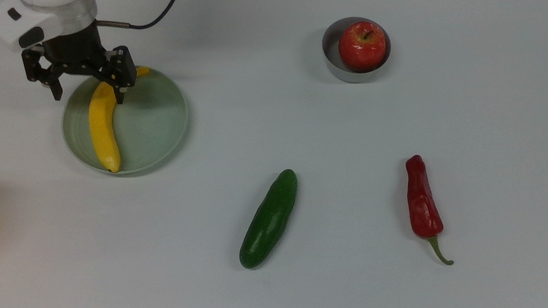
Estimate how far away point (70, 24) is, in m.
0.698
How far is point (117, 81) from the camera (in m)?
0.826
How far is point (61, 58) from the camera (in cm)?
74.9
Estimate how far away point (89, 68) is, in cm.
78.9
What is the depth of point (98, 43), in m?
0.770
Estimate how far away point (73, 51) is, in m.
0.740
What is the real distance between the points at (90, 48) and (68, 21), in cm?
6.8
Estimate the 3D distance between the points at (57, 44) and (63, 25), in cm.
4.5
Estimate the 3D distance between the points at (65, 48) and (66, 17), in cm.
5.8
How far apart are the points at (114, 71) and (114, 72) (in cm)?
0.1
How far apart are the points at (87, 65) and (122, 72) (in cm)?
4.8
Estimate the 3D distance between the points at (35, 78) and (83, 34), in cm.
14.5
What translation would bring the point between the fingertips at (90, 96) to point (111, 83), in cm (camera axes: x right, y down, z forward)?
4.7, -1.5, -4.4
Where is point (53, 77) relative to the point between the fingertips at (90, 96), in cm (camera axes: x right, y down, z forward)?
-3.4, -2.2, -5.3
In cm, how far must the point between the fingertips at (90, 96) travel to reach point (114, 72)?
6.8
